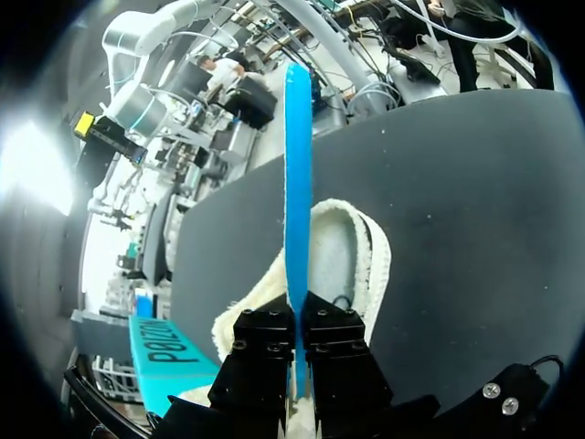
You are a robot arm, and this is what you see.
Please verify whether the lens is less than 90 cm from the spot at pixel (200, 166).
no
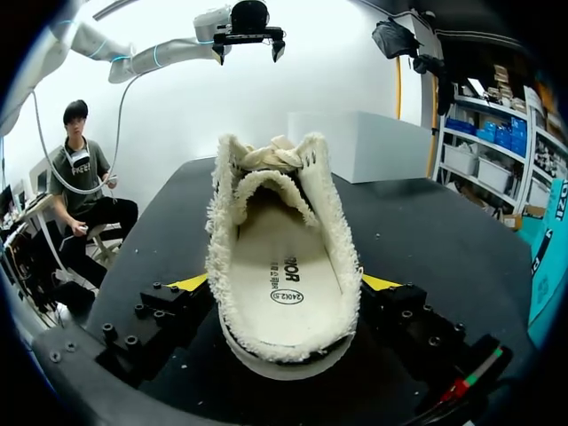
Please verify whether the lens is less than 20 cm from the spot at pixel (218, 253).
yes
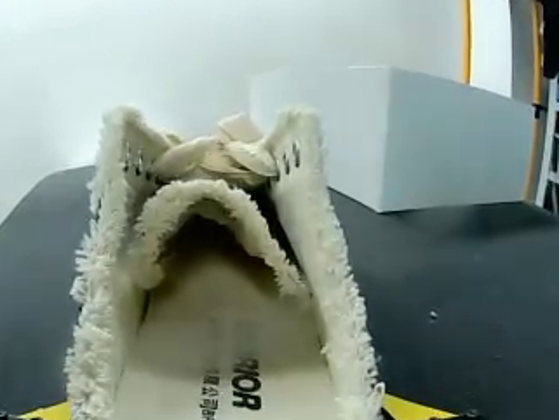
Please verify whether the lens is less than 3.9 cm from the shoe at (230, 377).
no
